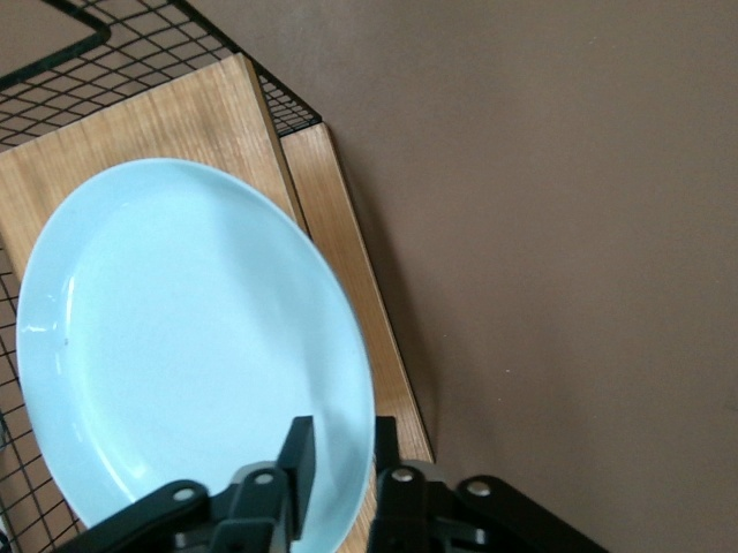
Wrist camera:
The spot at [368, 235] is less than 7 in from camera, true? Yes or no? No
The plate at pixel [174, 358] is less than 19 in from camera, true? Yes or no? Yes
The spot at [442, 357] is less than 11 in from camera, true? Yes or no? No
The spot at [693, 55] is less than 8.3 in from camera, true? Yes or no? No
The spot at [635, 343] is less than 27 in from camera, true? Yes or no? Yes
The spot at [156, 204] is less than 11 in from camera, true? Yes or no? Yes
